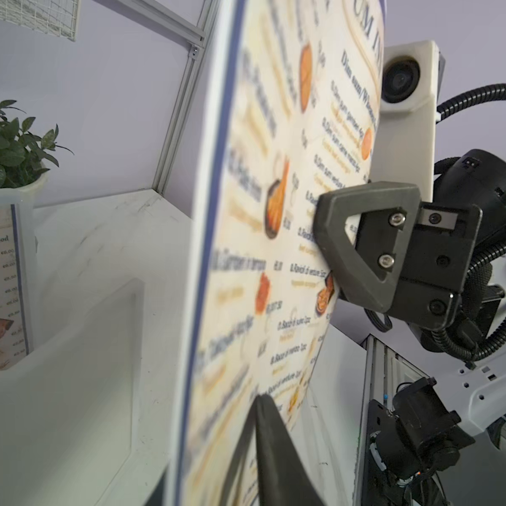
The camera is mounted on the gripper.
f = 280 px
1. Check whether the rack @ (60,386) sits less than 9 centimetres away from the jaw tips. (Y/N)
N
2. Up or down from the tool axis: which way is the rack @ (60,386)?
down
